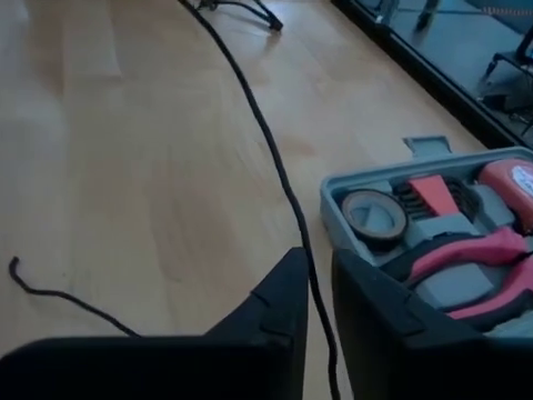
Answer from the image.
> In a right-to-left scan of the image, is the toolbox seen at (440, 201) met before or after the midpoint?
before
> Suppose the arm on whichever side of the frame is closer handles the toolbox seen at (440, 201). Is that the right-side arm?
yes
